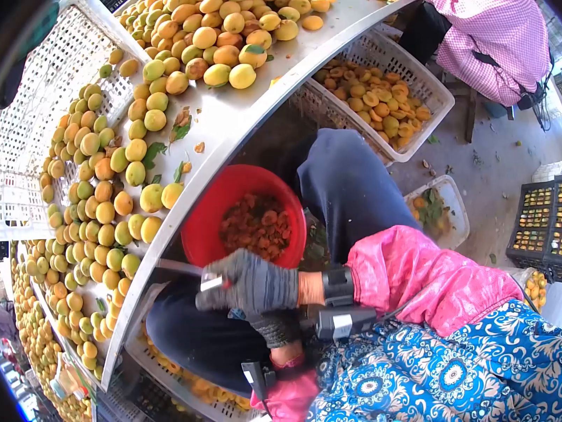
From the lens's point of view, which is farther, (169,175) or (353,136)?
(169,175)

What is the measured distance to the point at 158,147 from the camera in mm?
356

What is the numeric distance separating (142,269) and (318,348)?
322mm

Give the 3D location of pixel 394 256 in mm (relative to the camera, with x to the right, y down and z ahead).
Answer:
(141, 56, 238)

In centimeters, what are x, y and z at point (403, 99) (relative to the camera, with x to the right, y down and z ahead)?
(36.8, -35.5, 52.5)

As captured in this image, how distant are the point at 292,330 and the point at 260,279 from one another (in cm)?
13.7

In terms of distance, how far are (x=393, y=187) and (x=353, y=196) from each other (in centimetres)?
6.5

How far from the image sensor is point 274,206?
0.679 m

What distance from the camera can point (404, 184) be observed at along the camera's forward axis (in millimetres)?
697

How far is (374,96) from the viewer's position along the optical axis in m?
0.527

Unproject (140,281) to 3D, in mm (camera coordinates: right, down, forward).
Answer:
(-235, 111, 289)

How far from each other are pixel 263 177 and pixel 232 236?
0.783 feet

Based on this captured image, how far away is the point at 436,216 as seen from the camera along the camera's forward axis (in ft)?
2.226

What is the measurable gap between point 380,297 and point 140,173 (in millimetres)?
428

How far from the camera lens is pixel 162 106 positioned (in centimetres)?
34.4

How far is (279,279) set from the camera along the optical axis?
0.243 metres

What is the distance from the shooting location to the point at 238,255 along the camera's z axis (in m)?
0.239

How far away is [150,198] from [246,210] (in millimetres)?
383

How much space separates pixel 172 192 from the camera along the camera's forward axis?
1.023 feet
